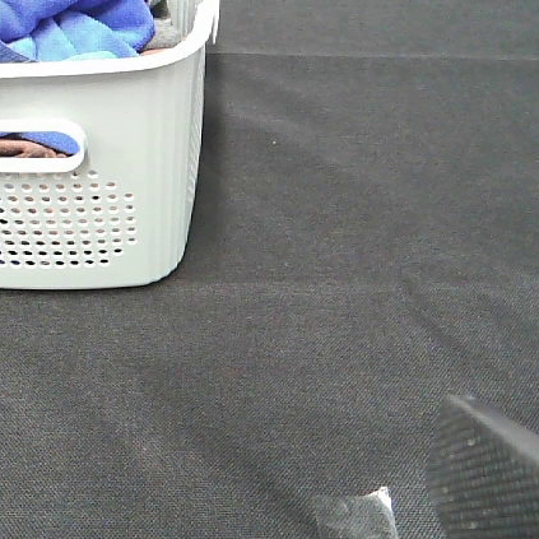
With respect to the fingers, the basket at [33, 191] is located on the left.
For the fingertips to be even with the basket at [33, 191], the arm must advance 0.277 m.
